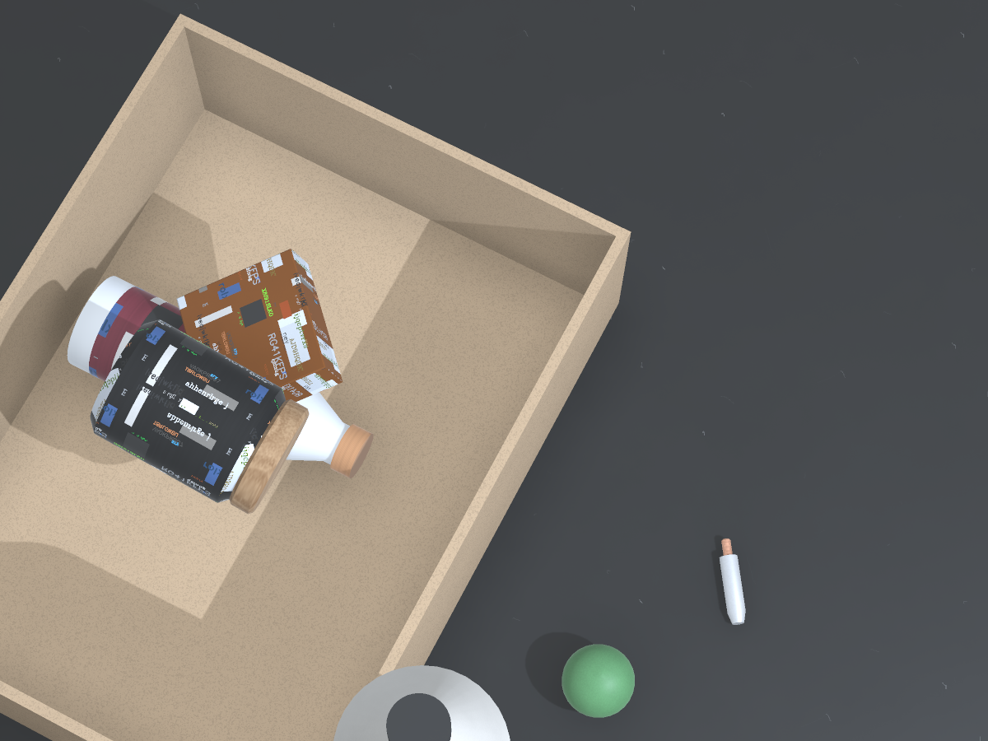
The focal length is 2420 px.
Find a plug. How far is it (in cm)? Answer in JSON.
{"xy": [732, 584], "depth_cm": 144.4}
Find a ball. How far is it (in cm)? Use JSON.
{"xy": [598, 681], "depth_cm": 139.3}
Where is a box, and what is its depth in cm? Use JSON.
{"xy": [267, 324], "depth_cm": 140.2}
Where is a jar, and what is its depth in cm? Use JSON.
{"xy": [198, 416], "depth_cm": 132.2}
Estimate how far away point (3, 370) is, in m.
1.42
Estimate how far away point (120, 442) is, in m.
1.34
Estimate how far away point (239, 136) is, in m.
1.54
